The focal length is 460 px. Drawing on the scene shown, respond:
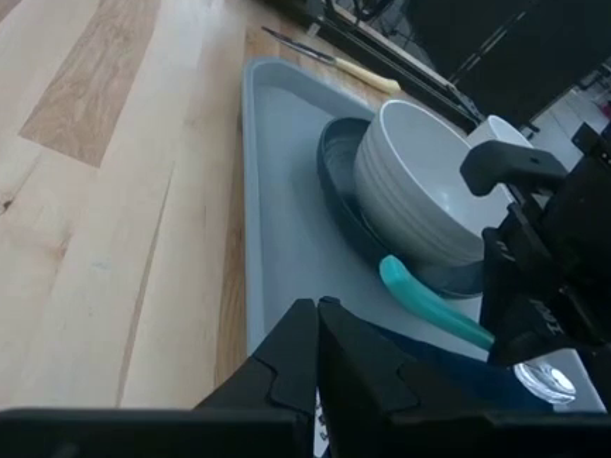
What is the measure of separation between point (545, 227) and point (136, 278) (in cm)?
20.7

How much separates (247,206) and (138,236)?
7.1cm

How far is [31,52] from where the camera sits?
0.941 feet

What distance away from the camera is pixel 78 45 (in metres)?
0.32

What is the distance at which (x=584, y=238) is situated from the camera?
0.21m

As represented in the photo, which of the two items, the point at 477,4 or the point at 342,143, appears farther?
the point at 477,4

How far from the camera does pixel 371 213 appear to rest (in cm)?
35.2

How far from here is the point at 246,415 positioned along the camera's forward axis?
3.5 centimetres

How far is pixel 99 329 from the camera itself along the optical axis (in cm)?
20.6

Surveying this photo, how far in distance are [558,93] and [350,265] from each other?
407.0cm

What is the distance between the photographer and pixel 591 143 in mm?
210

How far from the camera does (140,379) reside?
0.667 feet

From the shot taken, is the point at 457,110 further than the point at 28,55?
Yes

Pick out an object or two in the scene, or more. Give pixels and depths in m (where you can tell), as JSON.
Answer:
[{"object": "dark round plate", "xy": [343, 192], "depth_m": 0.378}, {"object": "white bowl", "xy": [425, 171]}]

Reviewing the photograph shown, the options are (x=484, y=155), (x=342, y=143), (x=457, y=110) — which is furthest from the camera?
(x=457, y=110)

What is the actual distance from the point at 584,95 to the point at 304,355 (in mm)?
5720

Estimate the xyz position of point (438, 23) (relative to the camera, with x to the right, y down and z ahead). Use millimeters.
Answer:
(1043, -1631, 3730)

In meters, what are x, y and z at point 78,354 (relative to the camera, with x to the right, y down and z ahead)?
(-0.100, 0.055, 0.193)
